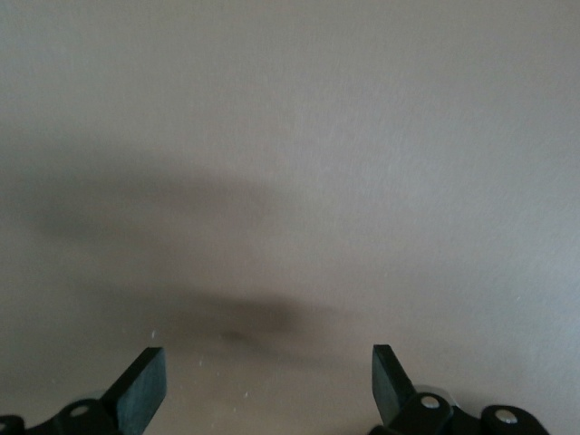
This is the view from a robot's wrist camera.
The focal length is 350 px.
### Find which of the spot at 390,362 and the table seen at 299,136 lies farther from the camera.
the table seen at 299,136

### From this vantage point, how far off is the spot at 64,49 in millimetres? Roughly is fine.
approximately 166 millimeters

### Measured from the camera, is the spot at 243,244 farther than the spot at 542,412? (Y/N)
N

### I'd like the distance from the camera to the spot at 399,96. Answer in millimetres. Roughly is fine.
approximately 188 millimeters

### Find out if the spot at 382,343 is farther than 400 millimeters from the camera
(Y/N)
N

